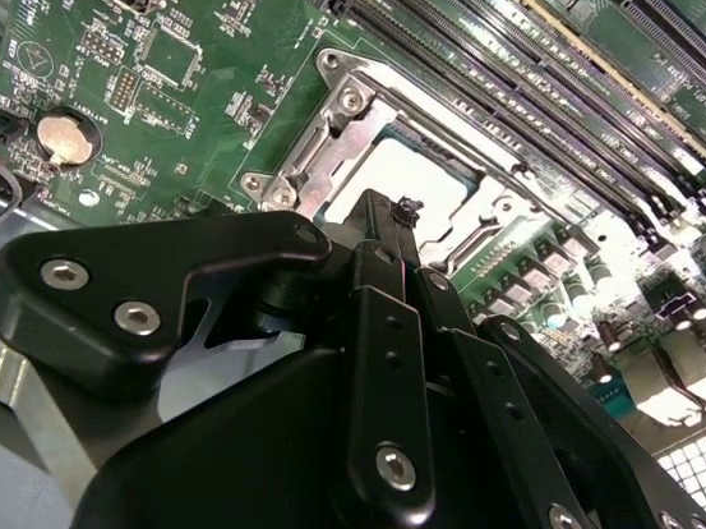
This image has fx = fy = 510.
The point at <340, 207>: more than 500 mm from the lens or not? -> No
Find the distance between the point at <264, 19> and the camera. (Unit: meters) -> 0.157 m
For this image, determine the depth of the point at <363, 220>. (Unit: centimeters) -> 14.7 cm
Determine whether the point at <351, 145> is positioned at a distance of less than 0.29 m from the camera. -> Yes
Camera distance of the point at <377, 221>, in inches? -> 5.5 in
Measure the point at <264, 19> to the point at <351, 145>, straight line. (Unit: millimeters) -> 49 mm
